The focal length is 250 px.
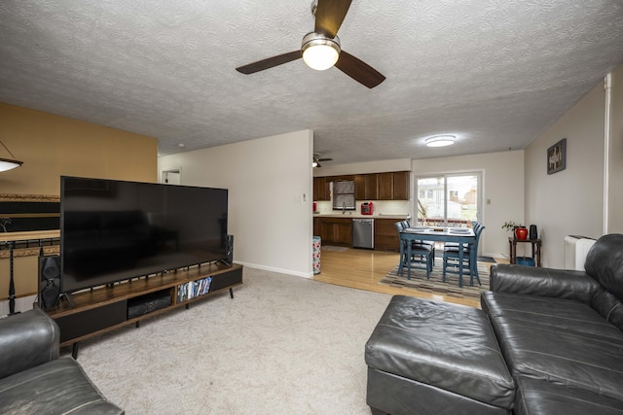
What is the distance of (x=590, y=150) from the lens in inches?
103

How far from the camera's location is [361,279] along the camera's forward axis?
3.96 meters

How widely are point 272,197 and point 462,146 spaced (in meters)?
4.04

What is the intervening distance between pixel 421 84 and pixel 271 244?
3306 millimetres

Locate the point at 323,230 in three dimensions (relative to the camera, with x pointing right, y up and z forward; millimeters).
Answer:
(363, -697, 7332)

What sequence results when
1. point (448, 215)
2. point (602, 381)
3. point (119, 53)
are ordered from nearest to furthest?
point (602, 381) < point (119, 53) < point (448, 215)

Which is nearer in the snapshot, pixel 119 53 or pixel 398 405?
pixel 398 405

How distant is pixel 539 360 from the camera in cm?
113

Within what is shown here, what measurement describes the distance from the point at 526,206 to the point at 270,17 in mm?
6177

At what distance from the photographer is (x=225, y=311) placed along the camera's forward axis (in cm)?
274

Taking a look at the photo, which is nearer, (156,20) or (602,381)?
(602,381)

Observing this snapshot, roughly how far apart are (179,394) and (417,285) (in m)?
3.19

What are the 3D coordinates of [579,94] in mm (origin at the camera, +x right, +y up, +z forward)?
(2929, 1233, 2684)

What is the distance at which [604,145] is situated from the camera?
2.36 metres

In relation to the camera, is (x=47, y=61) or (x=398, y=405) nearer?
(x=398, y=405)

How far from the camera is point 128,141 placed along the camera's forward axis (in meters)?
4.17

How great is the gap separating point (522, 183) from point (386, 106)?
14.6ft

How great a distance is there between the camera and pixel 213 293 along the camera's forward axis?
2.95 m

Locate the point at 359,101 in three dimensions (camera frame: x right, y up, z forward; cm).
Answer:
(57, 126, 292)

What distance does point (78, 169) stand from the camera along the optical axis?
3615 millimetres

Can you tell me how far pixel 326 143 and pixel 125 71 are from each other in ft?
10.9

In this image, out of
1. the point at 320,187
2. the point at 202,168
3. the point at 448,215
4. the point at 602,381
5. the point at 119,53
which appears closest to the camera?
the point at 602,381

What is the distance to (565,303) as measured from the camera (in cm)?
175
